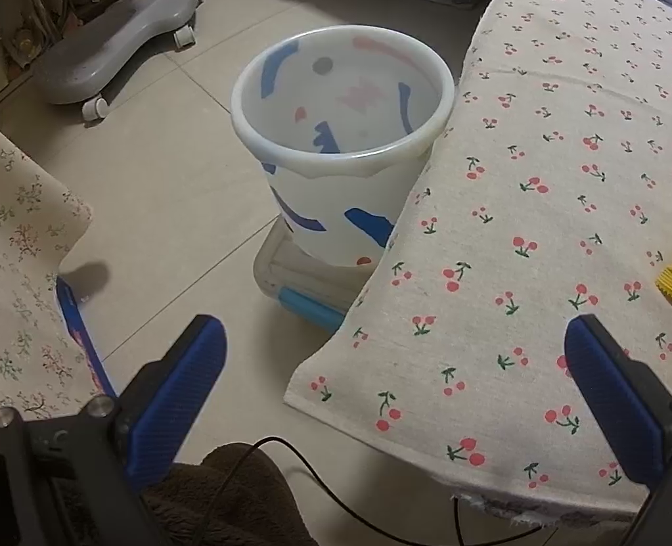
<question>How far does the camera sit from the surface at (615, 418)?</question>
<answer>7.0 centimetres</answer>
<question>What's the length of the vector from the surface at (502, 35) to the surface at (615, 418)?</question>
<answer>36.5 centimetres</answer>
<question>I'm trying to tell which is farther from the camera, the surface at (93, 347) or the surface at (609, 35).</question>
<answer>the surface at (93, 347)</answer>
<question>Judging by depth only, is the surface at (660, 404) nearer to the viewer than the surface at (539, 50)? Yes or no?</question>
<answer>yes</answer>
